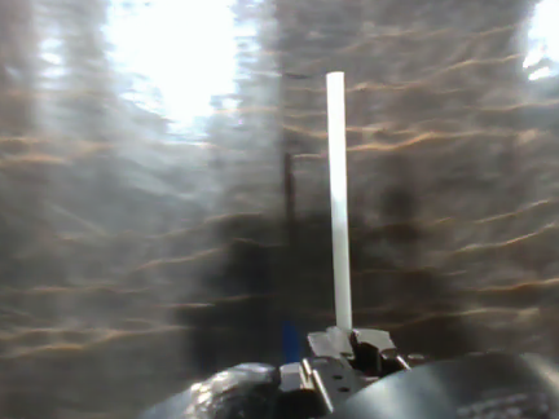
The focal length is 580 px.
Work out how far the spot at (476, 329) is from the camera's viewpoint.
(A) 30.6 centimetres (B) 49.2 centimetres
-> B
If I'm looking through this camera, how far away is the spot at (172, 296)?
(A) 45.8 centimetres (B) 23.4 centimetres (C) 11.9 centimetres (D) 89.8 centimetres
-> A
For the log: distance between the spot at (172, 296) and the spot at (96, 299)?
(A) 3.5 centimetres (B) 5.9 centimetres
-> B
